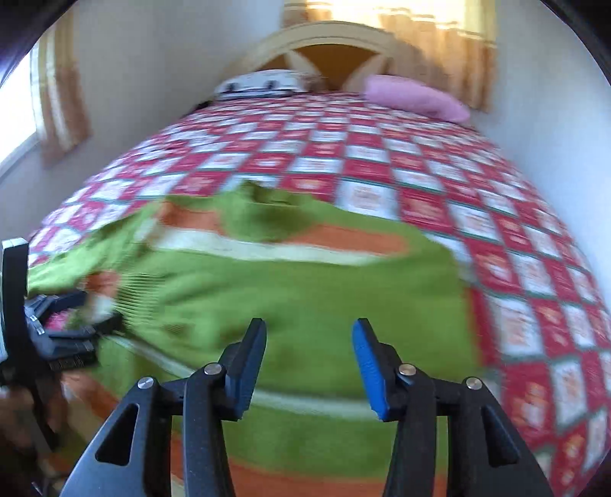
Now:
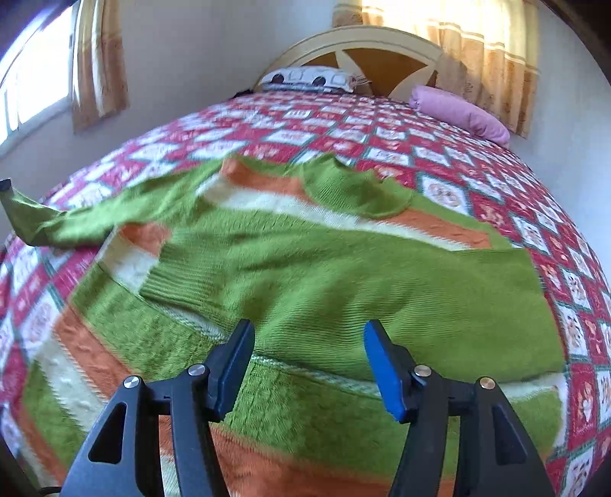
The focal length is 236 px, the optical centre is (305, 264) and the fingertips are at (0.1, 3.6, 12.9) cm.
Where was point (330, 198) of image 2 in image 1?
[240, 228]
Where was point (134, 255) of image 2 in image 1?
[98, 300]
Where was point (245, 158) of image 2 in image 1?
[176, 196]
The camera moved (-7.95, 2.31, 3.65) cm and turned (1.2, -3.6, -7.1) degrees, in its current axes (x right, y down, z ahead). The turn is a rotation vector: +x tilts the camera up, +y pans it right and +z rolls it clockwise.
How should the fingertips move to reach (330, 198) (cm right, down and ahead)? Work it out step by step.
In image 1: (240, 228)
Lens distortion: small
With the camera's turn undone = (240, 228) rotated by (-1.2, 3.6, 7.1) degrees = (260, 227)
Shift in x = 260 - 330 = -70 px
Pixels from centre = 260 - 305 = -45 px
Depth = (focal length * move right - pixels from centre * move ahead) / shift = (236 * (-7.95) - (-45) * 3.65) / (-70) = (-1876.2 - (-164.25)) / (-70) = -1711.95 / (-70) = 24.5 cm
Right of the camera ≈ 2.7 cm
Down from the camera ≈ -7.1 cm
From the fingertips = (right, down, depth) - fingertips = (2.7, -7.1, 24.5) - (0.1, 3.6, 12.9) = (2.6, -10.7, 11.6) cm
Would the fingertips close on that exact spot? no
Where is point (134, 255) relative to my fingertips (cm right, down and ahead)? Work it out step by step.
In image 1: (98, 300)
Lens distortion: too large to triangulate
Depth ≈ 17.3 cm
Right of the camera ≈ -15.6 cm
Down from the camera ≈ -0.8 cm
From the fingertips = (right, down, depth) - fingertips = (-15.6, -0.8, 17.3) - (0.1, 3.6, 12.9) = (-15.7, -4.4, 4.4) cm
Would the fingertips close on that exact spot? no
